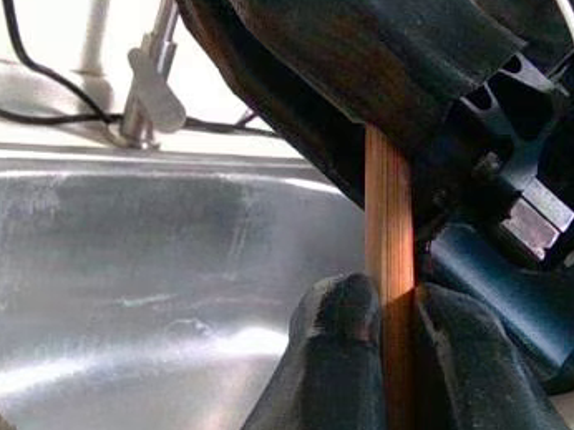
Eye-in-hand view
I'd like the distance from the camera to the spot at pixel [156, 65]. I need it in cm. around 53.6cm
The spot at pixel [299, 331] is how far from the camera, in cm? around 8.6cm
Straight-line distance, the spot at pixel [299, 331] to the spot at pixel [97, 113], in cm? around 50.8cm
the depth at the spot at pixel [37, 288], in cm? around 49.3cm
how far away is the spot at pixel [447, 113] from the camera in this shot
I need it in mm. around 101mm
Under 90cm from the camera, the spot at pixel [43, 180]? yes
